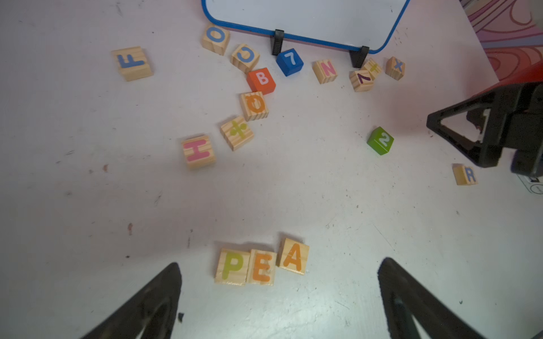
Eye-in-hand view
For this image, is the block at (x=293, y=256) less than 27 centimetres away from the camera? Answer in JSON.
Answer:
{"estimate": true}
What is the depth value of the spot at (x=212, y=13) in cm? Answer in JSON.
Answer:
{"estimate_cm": 24.8}
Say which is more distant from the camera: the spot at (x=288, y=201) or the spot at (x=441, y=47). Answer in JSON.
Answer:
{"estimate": "spot at (x=441, y=47)"}
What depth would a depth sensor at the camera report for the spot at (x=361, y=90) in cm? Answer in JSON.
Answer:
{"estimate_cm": 32.1}
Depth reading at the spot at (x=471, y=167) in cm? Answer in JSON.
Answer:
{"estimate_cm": 33.1}
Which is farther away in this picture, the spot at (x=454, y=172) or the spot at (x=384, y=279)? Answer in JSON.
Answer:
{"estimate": "spot at (x=454, y=172)"}
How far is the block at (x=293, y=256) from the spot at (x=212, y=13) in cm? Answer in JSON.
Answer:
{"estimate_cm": 30.0}
